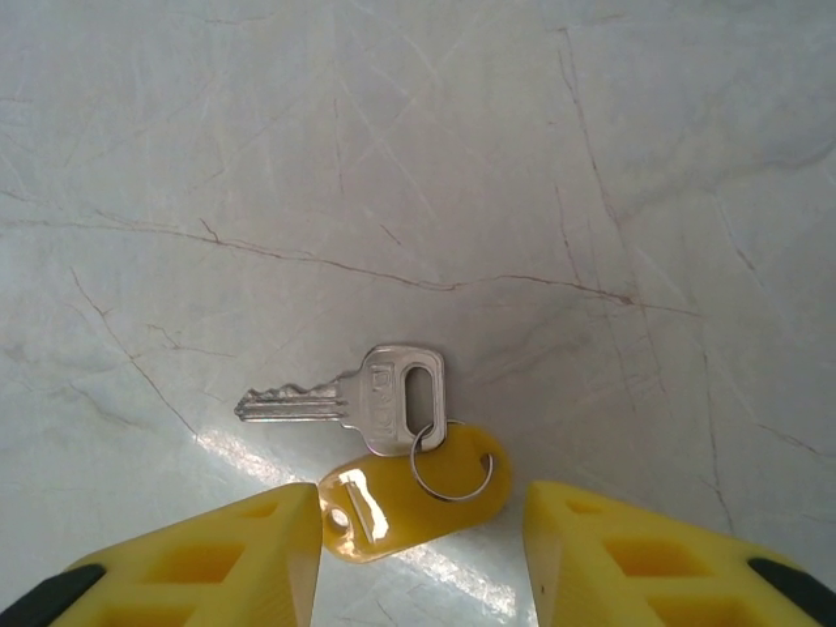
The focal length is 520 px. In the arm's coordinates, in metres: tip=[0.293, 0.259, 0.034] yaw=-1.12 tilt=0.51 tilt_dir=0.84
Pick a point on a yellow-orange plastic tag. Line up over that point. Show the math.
Yellow-orange plastic tag: pixel (393, 502)
Spot straight below the gripper: (437, 477)
Offset right in the image: about -0.011 m
Offset up in the image: about -0.006 m
Image right, in the arm's axes = (cos(yaw), sin(yaw)) = (cos(-1.12), sin(-1.12)) = (0.436, -0.900)
Image up, in the arm's axes = (-sin(yaw), cos(yaw)) = (0.900, 0.436)
Move = offset right * image right + offset up * image up = -0.011 * (0.436, -0.900) + (-0.006) * (0.900, 0.436) = (-0.010, 0.007) m
New position = tip + move = (0.293, 0.259) + (-0.010, 0.007) = (0.283, 0.266) m
Length of the move = sqrt((-0.010)^2 + 0.007^2) = 0.012 m
Lined up to begin with (within 0.02 m)? 0.012 < 0.02, so yes
